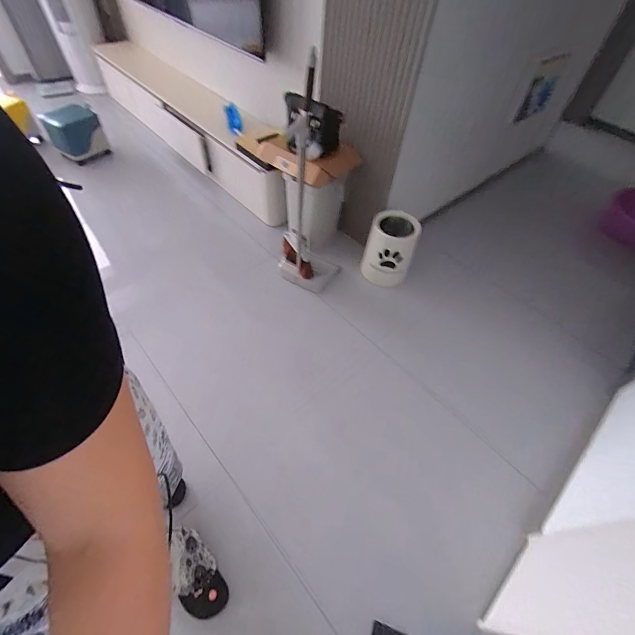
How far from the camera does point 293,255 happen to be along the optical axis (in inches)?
69.80

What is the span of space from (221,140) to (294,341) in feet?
4.549

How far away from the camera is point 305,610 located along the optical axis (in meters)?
1.028

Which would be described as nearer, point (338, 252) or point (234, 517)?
point (234, 517)

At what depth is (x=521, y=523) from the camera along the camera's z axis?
1.181 meters

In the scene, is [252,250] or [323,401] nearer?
[323,401]

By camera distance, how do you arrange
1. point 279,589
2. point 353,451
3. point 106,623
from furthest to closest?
point 353,451
point 279,589
point 106,623

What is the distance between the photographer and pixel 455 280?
72.54 inches

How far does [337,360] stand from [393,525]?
0.758 meters

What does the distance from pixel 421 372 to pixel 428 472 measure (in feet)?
1.398

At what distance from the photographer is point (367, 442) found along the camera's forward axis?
1.586 meters

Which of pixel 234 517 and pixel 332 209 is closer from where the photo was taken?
pixel 234 517

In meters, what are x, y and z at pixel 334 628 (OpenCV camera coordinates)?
(0.048, 0.908, 0.976)

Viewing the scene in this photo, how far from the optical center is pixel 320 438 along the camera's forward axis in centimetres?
164.5

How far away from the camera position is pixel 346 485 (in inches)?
60.13

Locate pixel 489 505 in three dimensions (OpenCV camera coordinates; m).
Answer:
(0.651, 0.711, 1.269)

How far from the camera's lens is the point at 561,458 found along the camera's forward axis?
50.77 inches

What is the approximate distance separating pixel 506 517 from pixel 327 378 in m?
0.907

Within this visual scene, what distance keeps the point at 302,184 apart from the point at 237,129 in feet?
2.821

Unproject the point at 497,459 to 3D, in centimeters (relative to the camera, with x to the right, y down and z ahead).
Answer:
(72.7, 57.2, 135.0)

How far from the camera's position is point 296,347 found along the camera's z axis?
6.035 feet

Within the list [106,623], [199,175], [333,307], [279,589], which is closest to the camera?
[106,623]

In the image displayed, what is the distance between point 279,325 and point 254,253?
1.618 ft
